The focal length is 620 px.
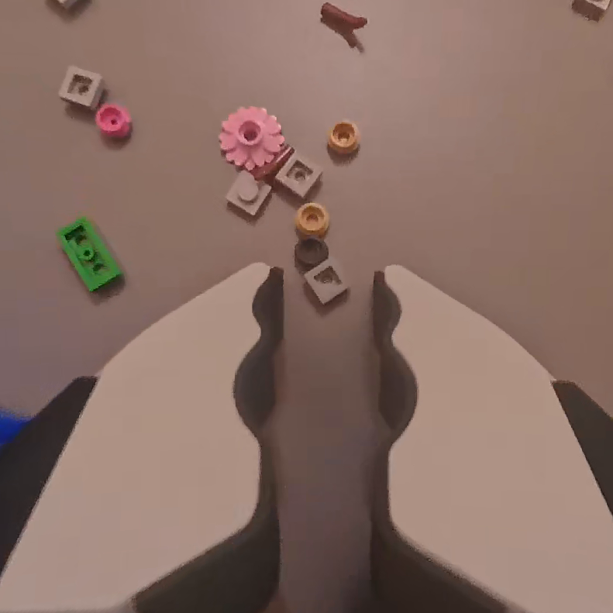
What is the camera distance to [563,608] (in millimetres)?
62

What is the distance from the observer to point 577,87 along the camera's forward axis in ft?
0.499

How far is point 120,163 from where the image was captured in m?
0.152

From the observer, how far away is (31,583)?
0.214ft

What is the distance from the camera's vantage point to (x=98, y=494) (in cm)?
7.5

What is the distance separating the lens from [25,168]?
152mm

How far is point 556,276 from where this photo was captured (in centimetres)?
14.6

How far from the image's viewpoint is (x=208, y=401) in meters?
0.089

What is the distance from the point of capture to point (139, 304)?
0.484 ft

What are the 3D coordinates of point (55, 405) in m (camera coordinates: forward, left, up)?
(0.088, 0.035, -0.014)

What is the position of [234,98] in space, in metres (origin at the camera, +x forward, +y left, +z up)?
(0.154, 0.018, 0.050)

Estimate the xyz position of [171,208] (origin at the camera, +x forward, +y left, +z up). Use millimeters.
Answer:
(151, 32, 23)
